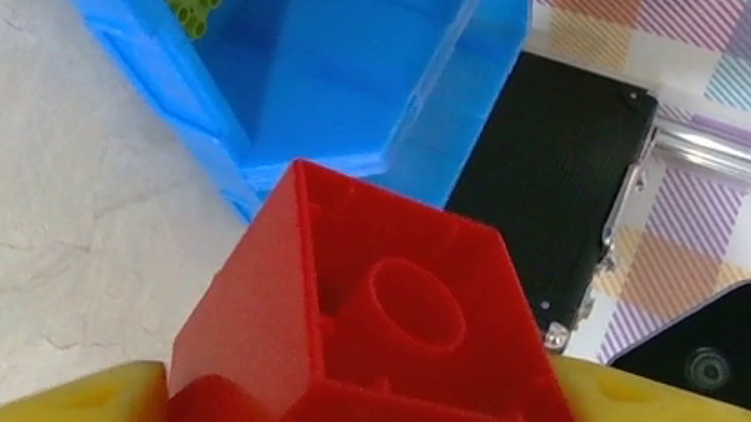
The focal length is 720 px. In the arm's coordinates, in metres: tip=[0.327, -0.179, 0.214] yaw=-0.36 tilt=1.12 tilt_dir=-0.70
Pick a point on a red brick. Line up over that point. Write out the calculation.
Red brick: pixel (371, 390)
Going straight down, the gripper lands at: (213, 333)
Error right in the image: about -0.008 m (measured parallel to the ground, though from here the point appears right of the landing spot)
Error up in the image: about 0.022 m (measured parallel to the ground, though from here the point appears below the landing spot)
Image right, in the arm's axes = (cos(yaw), sin(yaw)) = (cos(-0.36), sin(-0.36)) = (0.936, -0.352)
Image up, in the arm's axes = (-sin(yaw), cos(yaw)) = (0.352, 0.936)
Move = error right * image right + error up * image up = -0.008 * (0.936, -0.352) + 0.022 * (0.352, 0.936) = (0.000, 0.023) m
New position = tip + move = (0.327, -0.179) + (0.000, 0.023) = (0.327, -0.156) m
Distance to move = sqrt(0.000^2 + 0.023^2) = 0.023 m
Lined up already (within 0.02 m)? 0.023 >= 0.02, so no
